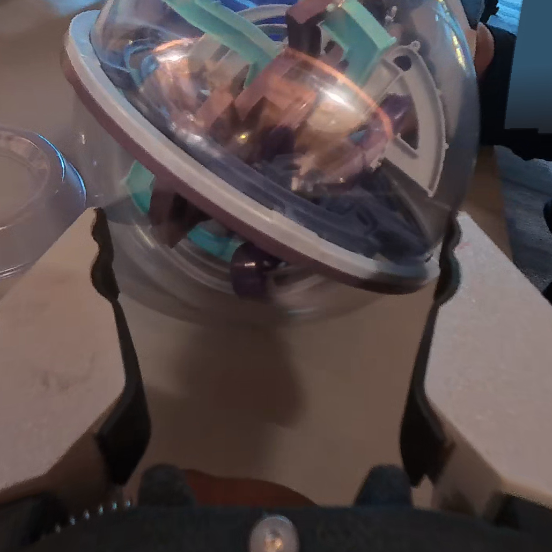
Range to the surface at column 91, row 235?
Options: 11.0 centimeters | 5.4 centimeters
11.0 centimeters
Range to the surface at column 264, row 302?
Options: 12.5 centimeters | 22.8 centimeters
12.5 centimeters
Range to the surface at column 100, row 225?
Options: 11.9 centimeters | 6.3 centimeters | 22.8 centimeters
11.9 centimeters
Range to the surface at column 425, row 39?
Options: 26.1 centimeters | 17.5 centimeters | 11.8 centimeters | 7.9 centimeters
11.8 centimeters
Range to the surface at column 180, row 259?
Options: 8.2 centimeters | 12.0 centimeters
12.0 centimeters
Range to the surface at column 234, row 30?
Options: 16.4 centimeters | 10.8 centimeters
10.8 centimeters
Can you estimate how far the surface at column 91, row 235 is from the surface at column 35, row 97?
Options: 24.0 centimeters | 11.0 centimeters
24.0 centimeters
